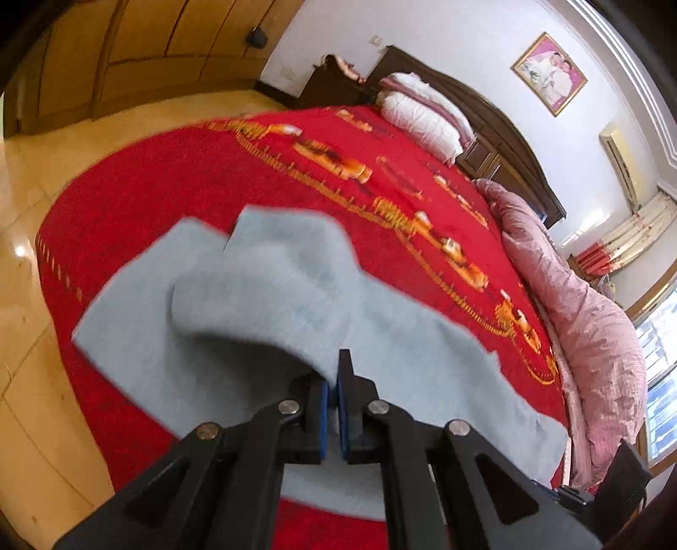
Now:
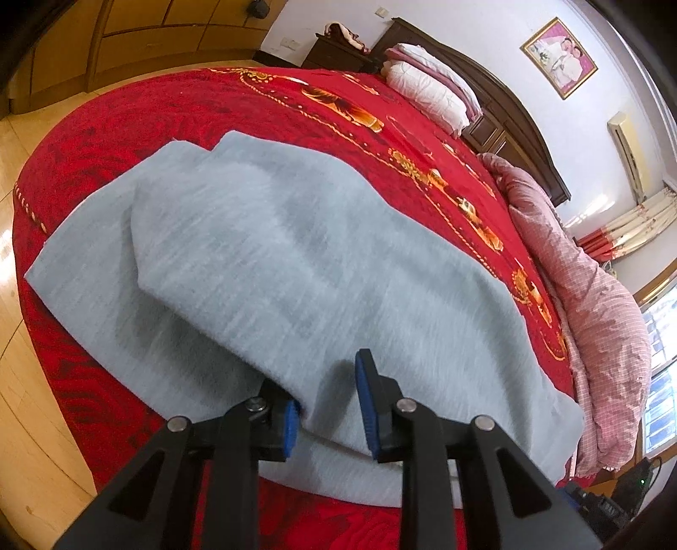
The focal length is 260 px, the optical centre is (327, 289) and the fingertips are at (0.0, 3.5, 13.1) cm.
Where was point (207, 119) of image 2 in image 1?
[209, 191]
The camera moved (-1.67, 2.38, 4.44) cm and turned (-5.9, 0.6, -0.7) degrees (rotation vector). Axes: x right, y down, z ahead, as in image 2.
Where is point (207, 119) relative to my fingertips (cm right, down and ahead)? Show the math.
Match in image 1: (209, 191)
Lens distortion: too large to triangulate
Estimated depth: about 16.8 cm
Right of the camera: about -10.1 cm
Down from the camera: about -14.3 cm
From the fingertips = (right, down, depth) - fingertips = (-10.1, -14.3, 16.8) - (0.0, 3.5, 13.1) = (-10.1, -17.8, 3.7) cm
Would the fingertips close on that exact spot? no
